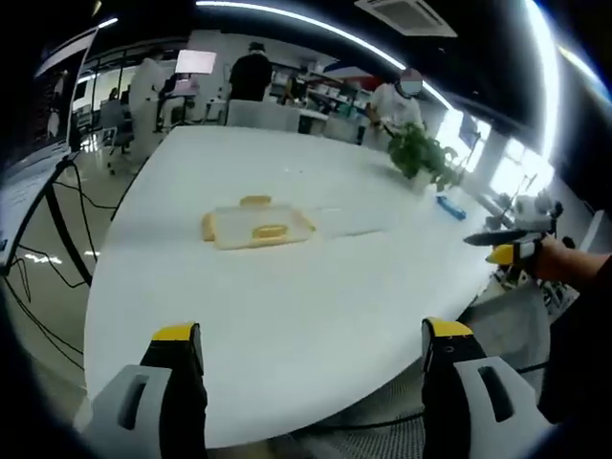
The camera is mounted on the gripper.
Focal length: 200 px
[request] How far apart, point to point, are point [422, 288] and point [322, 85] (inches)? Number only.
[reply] 209.1
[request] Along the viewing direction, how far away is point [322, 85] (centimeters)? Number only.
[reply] 414.7
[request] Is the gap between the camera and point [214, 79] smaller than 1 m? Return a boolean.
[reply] false
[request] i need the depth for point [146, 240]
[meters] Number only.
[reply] 0.251
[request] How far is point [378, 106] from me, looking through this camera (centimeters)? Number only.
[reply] 143.1
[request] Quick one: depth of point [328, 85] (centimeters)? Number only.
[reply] 415.8
